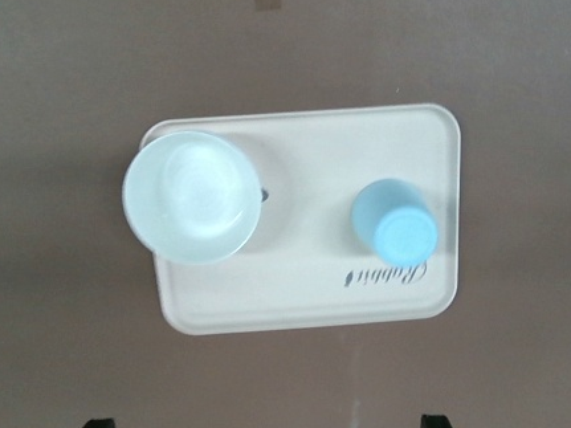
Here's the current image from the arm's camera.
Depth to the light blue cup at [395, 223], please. 42.9 centimeters
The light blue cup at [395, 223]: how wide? 6.3 centimeters
